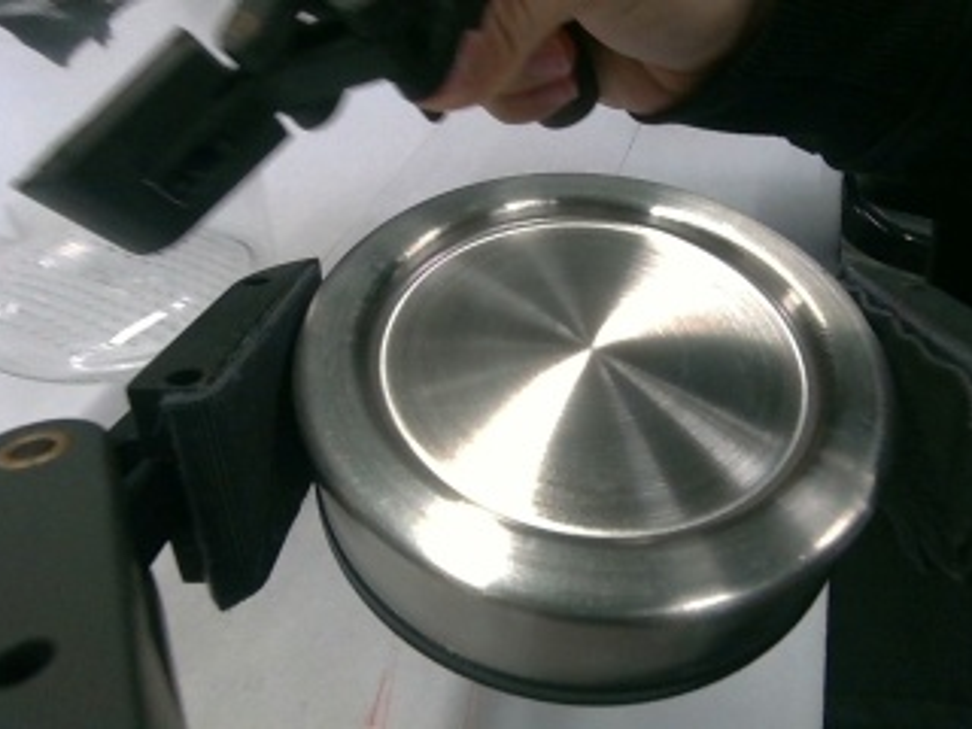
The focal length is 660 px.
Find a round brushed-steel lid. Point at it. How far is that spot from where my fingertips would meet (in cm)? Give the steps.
Where the fingertips would meet: at (564, 336), depth ≈ 10.8 cm
Round brushed-steel lid: at (590, 372), depth ≈ 8.5 cm
Ahead = object depth − fingertip depth = 8.5 − 10.8 = -2.3 cm
Right of the fingertips ≈ 0.2 cm
Down from the fingertips ≈ 0.6 cm
Distance = √(ahead² + right² + down²) = √((-2.3)² + 0.2² + 0.6²) = 2.4 cm
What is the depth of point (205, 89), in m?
0.107
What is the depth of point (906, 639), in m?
0.183
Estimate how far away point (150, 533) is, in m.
0.071
